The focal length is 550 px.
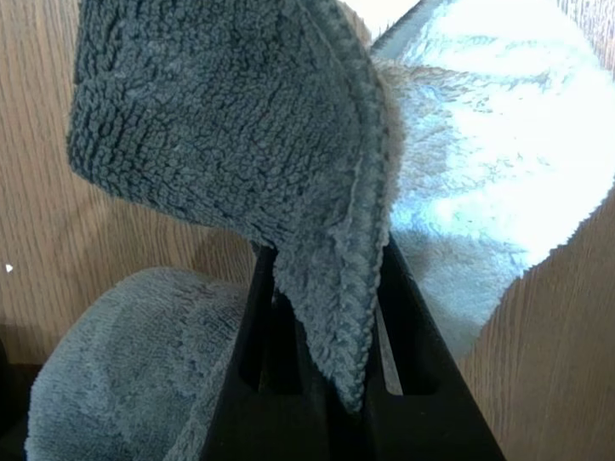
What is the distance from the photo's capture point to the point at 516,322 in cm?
53.5

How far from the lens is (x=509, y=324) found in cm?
53.5

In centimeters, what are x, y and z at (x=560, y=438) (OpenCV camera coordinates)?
(27.2, 22.4, 59.4)

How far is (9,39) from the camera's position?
1.412 ft

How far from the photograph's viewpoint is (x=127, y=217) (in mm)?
491

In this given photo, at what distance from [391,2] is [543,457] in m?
0.50

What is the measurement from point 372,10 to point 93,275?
13.49 inches

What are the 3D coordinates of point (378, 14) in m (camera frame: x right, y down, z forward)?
(0.053, -0.163, 0.419)

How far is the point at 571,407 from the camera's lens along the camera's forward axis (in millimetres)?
577

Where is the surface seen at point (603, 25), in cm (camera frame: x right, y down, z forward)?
(22.4, -15.6, 42.9)

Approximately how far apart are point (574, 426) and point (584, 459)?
0.05 m

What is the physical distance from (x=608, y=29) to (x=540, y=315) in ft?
0.84

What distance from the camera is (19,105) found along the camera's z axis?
0.45 m

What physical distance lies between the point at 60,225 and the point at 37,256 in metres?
0.04

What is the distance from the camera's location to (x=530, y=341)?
0.54 metres

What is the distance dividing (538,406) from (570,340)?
0.273ft

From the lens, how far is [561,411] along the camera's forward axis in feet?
1.90

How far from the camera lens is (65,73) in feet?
1.45
